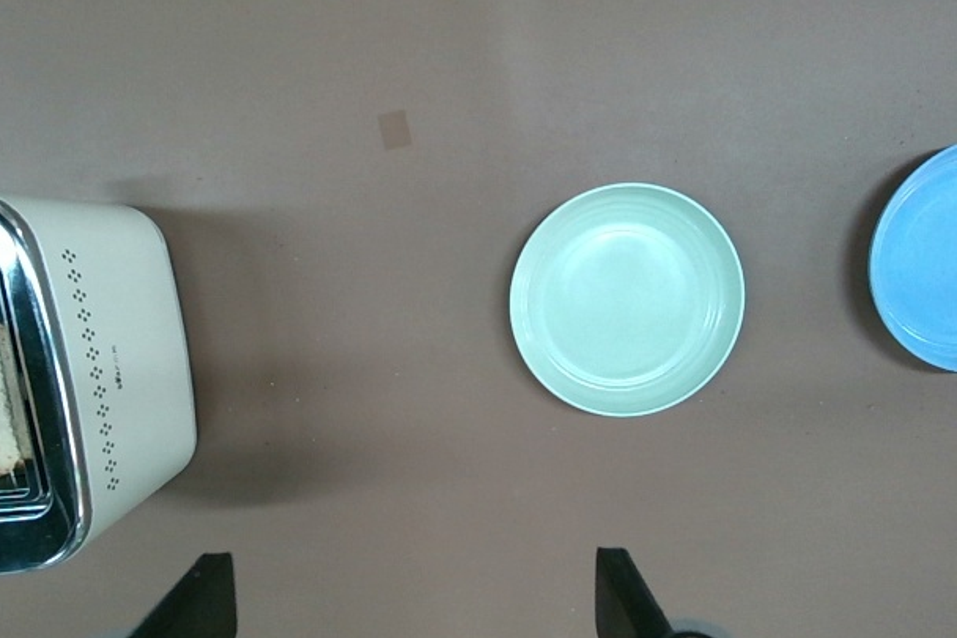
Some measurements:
If the gripper's lateral error is its position minus the toaster's, with rightward positive in the camera view, is that error negative or positive? Positive.
Would the toaster survive a crop that discards everything to the right of the gripper? Yes.
